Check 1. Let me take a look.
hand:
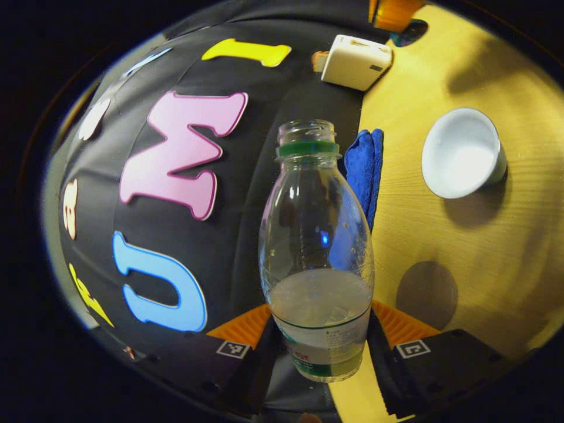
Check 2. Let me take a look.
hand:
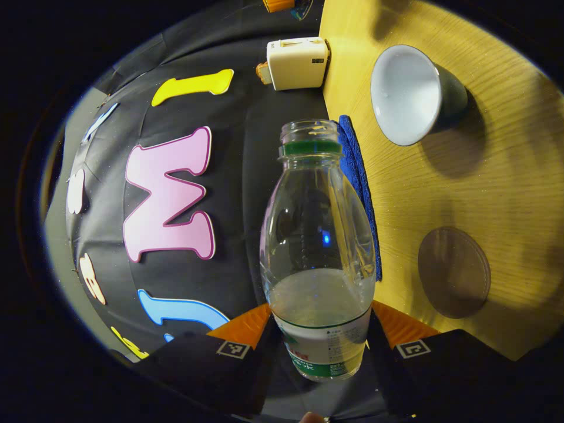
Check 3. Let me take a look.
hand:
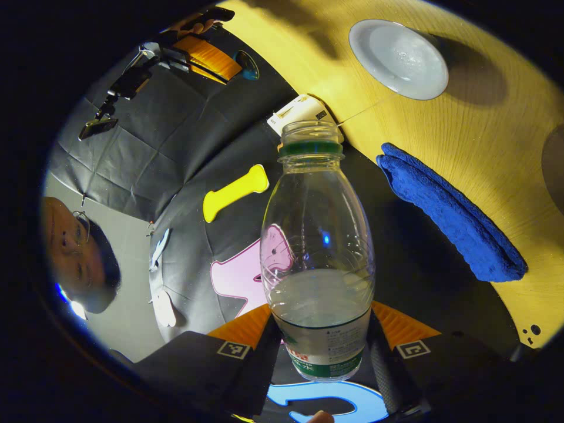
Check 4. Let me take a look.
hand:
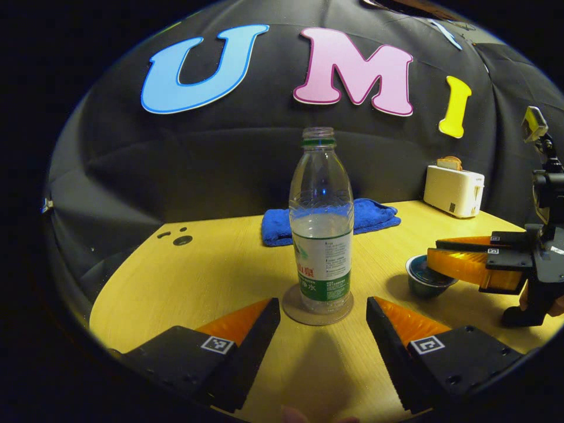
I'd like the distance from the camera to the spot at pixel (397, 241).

33.8 centimetres.

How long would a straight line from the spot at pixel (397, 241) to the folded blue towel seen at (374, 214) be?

11.4 centimetres.

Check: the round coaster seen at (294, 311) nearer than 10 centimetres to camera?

No.

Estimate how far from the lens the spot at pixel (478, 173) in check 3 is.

11.2 centimetres.

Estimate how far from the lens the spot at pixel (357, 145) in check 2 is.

28.8 centimetres.

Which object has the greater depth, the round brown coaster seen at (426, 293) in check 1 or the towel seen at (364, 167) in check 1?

The towel.

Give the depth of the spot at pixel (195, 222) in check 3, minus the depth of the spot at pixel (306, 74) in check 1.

30.2 centimetres.

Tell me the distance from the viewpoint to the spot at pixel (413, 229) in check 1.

17.7 centimetres.

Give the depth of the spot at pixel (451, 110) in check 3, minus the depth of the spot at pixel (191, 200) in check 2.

-32.7 centimetres.

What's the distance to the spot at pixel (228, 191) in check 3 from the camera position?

69.7 centimetres.

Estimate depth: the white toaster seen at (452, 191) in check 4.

41.4 centimetres.

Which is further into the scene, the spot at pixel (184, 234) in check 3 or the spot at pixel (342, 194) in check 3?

The spot at pixel (184, 234) in check 3.

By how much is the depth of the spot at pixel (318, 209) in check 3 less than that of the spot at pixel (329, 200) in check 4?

6.1 centimetres.

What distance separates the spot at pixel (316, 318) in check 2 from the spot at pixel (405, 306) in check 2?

19.9 centimetres.

